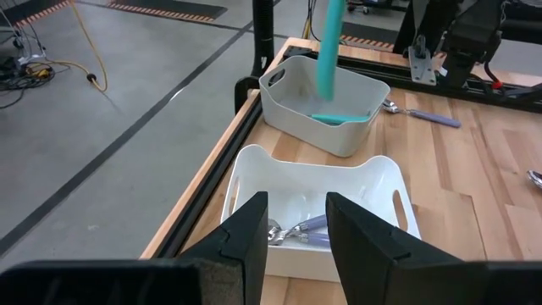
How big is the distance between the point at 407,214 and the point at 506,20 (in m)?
0.821

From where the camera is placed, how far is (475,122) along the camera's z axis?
525 millimetres

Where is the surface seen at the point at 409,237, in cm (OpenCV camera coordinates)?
(3.4, 2.1, 6.8)

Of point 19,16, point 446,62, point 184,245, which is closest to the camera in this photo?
point 184,245

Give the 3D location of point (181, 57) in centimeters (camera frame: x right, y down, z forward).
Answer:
(-82.0, -87.5, 244.2)

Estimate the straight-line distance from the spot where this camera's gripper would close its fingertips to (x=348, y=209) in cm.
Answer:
2.6

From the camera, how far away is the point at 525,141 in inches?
19.24

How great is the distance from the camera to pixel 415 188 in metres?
0.406

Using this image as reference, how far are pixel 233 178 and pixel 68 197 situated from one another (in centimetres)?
147.4

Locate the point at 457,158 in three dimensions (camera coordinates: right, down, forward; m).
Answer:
(0.309, 0.005, 0.456)

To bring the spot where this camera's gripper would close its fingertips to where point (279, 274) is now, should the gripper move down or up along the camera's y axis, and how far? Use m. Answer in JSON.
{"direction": "down", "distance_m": 0.113}

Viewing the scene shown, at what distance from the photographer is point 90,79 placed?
6.899 ft

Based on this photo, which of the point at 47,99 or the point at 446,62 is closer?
the point at 446,62

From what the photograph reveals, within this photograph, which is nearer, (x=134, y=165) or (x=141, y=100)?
(x=134, y=165)

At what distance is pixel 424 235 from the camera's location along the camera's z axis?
353mm

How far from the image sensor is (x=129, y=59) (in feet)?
7.832

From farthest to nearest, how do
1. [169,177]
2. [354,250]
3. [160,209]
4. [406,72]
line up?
[169,177]
[160,209]
[406,72]
[354,250]

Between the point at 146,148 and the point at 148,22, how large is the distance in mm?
2016

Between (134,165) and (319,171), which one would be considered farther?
(134,165)

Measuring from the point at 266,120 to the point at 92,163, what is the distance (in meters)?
1.458

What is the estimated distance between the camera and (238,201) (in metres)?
0.326

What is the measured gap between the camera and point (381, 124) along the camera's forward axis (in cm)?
51.1

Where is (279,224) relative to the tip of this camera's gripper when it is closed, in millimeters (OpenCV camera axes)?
(-2, 69, 240)

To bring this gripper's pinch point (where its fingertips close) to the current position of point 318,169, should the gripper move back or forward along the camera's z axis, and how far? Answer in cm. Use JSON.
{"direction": "forward", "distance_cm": 24.7}

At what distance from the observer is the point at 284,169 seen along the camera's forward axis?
1.184 feet

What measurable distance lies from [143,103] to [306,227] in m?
1.931

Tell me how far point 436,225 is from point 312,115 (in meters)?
0.264
